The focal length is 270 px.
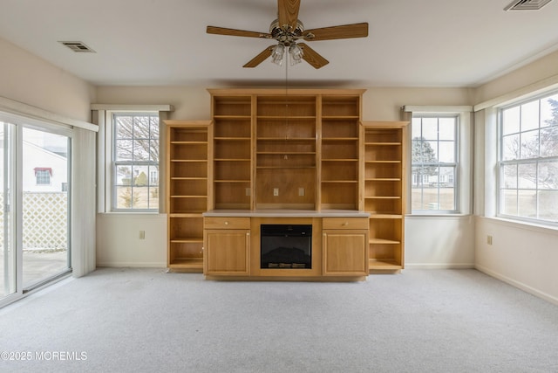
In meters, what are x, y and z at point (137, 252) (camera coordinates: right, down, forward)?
(-2.17, 1.01, 4.12)

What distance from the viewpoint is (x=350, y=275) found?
353 centimetres

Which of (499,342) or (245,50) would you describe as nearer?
(499,342)

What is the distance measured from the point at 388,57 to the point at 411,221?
7.86 feet

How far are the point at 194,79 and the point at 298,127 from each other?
1.66m

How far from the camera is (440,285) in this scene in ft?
11.3

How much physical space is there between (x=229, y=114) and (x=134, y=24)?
180 cm

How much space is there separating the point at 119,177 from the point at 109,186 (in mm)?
194

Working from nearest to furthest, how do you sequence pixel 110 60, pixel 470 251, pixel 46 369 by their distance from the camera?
1. pixel 46 369
2. pixel 110 60
3. pixel 470 251

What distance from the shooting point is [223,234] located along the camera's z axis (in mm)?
3545

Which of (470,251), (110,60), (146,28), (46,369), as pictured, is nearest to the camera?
(46,369)

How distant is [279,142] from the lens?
4.10 m

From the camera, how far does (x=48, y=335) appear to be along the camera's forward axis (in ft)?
7.47

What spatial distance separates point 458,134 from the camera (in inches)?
165

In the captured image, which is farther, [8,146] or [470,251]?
[470,251]

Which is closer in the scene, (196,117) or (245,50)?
(245,50)

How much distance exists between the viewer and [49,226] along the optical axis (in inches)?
136

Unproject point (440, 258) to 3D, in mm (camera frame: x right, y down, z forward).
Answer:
(2474, 1094, 4121)

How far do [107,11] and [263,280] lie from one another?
3289 mm

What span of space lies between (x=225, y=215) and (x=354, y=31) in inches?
97.3

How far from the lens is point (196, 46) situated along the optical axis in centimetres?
292

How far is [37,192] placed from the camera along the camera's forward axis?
3.25m

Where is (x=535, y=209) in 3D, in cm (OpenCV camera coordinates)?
(314, 28, 330)
